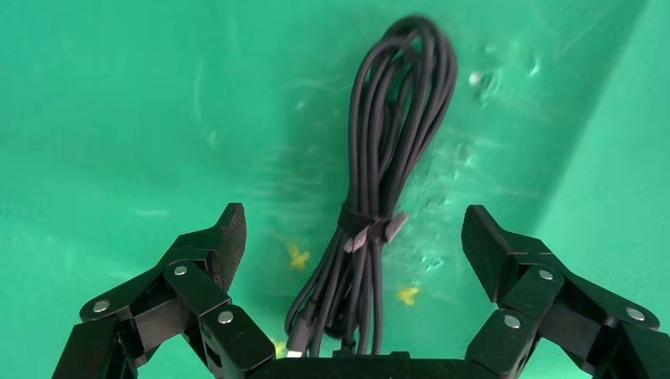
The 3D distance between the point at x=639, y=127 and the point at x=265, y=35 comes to 18.6 centimeters.
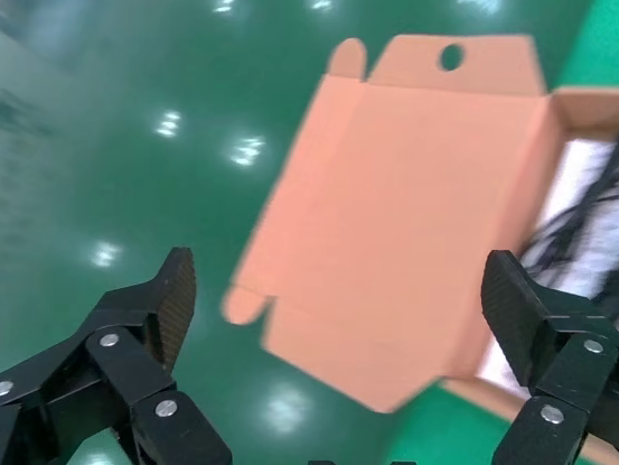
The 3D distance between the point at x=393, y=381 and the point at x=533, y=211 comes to 17.1 centimeters.
